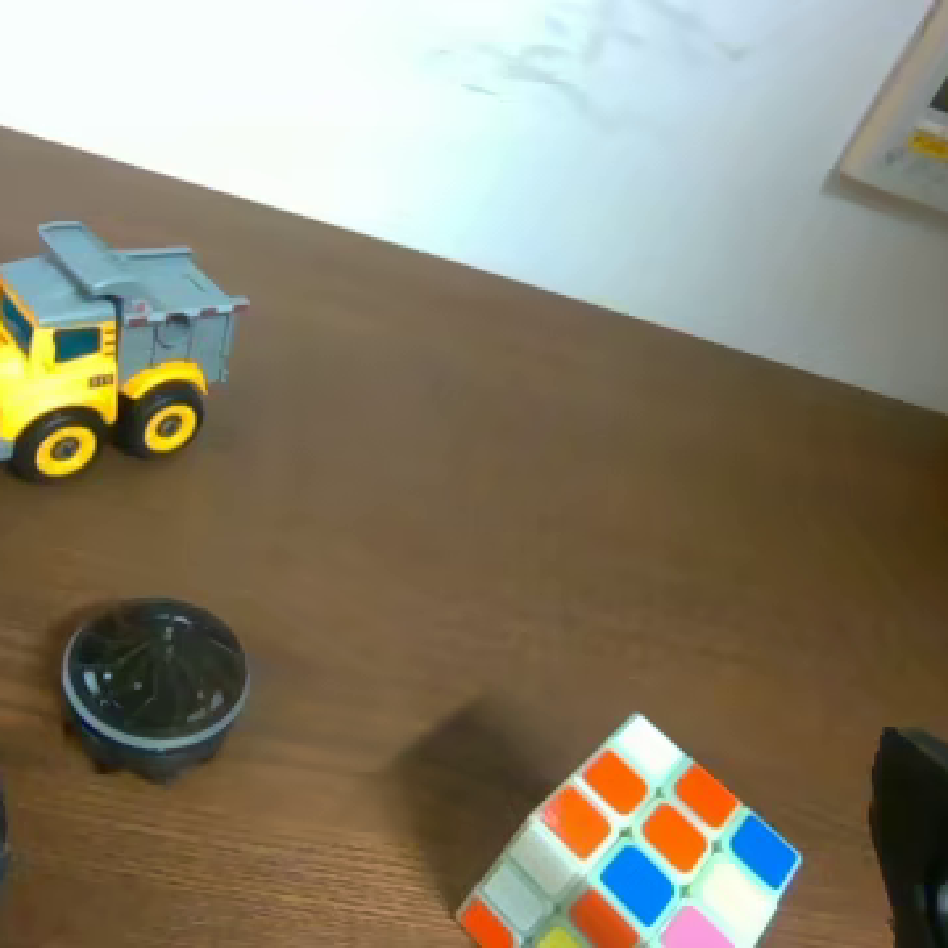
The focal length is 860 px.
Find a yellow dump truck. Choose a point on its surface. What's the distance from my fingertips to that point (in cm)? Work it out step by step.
Where the fingertips would meet: pixel (409, 784), depth ≈ 9.5 cm
Yellow dump truck: pixel (88, 356), depth ≈ 30.3 cm
Forward = object depth − fingertip depth = 30.3 − 9.5 = 20.8 cm
Right of the fingertips ≈ -11.4 cm
Down from the fingertips ≈ -7.5 cm
Straight-line distance = √(forward² + right² + down²) = √(20.8² + (-11.4)² + (-7.5)²) = 24.9 cm
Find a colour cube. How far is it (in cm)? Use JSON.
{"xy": [643, 865], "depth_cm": 20.5}
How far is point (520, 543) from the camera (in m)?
0.379
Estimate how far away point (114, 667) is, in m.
0.240
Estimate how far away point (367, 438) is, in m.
0.404
